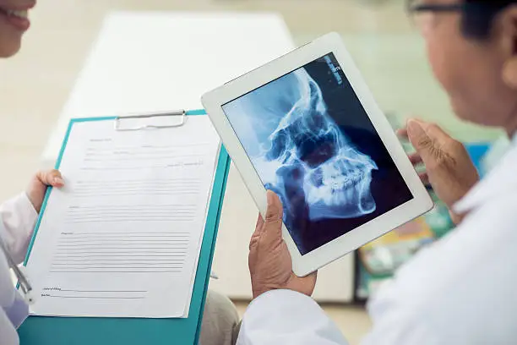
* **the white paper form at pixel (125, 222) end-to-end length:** 29.6 centimeters
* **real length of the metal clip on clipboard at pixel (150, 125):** 9.4 centimeters
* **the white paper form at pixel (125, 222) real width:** 20.8 centimeters
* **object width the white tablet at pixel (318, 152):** 19.2 centimeters
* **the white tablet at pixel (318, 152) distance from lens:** 109.3 centimeters
